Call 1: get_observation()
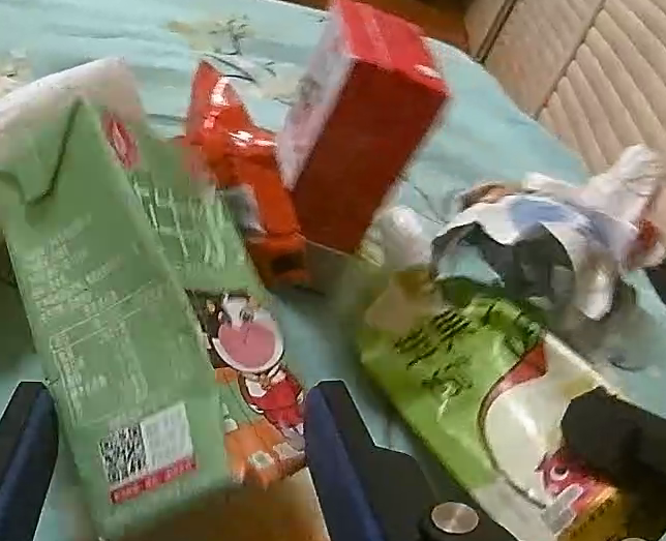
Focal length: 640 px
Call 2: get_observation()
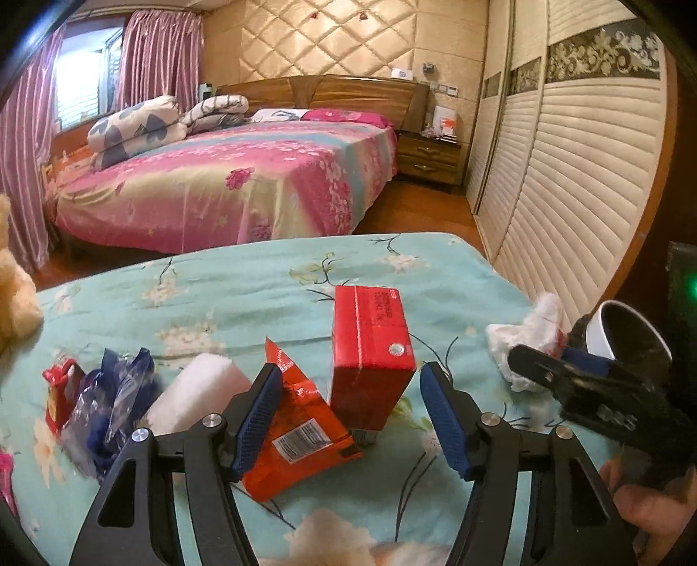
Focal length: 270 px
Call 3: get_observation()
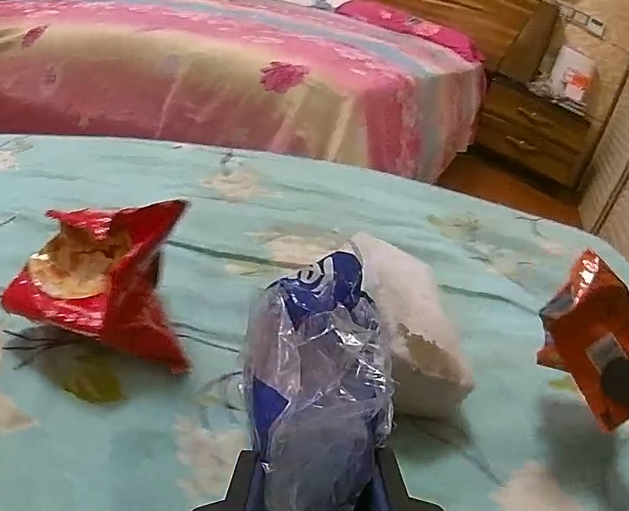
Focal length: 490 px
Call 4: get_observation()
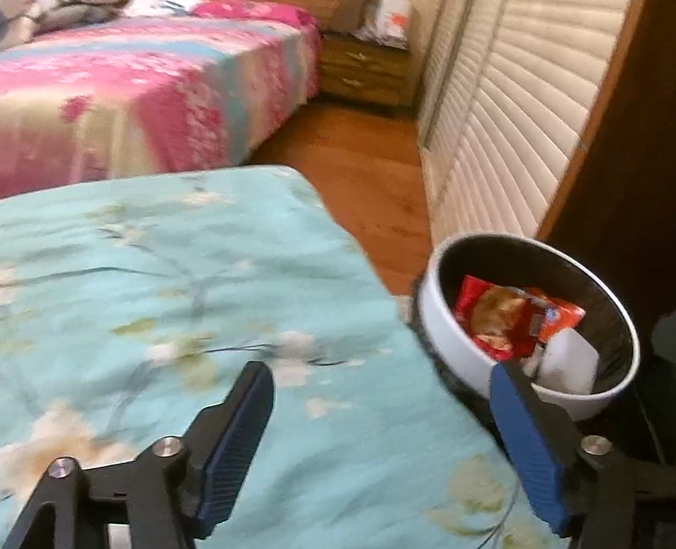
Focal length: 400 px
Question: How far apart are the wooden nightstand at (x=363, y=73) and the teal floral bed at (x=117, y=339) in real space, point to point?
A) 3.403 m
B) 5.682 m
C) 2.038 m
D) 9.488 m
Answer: C)

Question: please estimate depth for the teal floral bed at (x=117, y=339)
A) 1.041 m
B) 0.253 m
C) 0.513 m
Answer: B)

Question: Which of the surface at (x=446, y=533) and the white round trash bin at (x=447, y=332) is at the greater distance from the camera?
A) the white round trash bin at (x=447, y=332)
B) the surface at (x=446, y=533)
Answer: A)

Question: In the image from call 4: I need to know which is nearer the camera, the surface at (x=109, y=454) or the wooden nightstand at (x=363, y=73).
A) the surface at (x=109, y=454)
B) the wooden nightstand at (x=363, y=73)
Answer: A)

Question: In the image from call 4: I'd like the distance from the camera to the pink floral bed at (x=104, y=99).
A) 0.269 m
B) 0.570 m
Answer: B)

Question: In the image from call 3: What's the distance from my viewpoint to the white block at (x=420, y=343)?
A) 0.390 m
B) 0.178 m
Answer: B)

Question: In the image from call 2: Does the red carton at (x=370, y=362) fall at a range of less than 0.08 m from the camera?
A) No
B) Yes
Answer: A)

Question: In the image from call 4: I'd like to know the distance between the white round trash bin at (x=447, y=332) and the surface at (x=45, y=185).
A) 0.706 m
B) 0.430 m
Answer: A)

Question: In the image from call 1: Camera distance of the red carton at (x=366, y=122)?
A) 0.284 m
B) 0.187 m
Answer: B)

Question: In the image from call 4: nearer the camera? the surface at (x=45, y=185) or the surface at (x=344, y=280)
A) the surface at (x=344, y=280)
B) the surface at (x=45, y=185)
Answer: A)

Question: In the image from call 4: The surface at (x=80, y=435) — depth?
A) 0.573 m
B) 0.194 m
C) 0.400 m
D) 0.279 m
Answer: B)

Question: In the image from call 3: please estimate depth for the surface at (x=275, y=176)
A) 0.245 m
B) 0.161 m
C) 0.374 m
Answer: C)

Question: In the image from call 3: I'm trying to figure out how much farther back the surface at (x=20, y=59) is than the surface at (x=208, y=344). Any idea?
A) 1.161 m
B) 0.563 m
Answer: B)

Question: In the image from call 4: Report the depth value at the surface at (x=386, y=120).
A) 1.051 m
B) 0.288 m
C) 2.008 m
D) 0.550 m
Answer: C)

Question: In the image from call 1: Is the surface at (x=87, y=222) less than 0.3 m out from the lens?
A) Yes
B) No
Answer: A)

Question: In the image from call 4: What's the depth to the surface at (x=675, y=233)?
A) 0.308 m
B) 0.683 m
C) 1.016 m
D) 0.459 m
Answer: D)

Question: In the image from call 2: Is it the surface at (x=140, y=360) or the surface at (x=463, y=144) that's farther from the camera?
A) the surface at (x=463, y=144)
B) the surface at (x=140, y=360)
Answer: A)

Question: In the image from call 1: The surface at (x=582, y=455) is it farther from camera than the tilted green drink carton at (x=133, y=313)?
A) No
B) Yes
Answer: B)

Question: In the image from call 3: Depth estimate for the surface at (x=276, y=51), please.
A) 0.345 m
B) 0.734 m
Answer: B)

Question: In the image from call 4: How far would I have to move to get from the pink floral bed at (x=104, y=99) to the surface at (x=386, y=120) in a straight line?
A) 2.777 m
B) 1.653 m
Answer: B)

